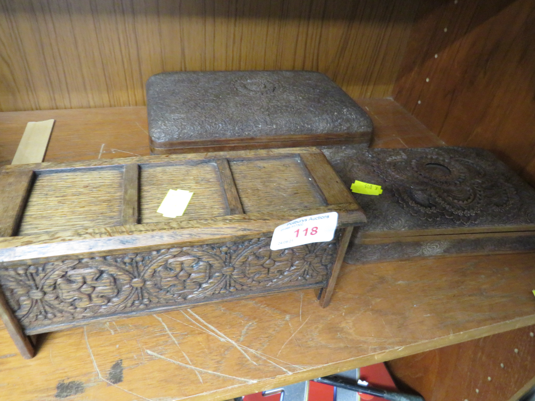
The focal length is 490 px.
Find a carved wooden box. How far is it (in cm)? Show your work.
Pixel: (249, 111)
Edges: (148, 109), (366, 114)
Apparent size = sqrt((366 - 148)**2 + (114 - 109)**2) = 218 px
True size ~ 22.0 cm
Depth = focal length * true size / apparent size = 490 * 22.0 / 218 = 49.4 cm
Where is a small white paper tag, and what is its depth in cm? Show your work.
Pixel: (305, 231)
Edges: (271, 241), (337, 220)
Apparent size = sqrt((337 - 271)**2 + (241 - 220)**2) = 69 px
True size ~ 5.0 cm
Depth = focal length * true size / apparent size = 490 * 5.0 / 69 = 35.5 cm
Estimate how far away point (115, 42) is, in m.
0.535
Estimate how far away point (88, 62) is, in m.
0.540
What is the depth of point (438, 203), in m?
0.447
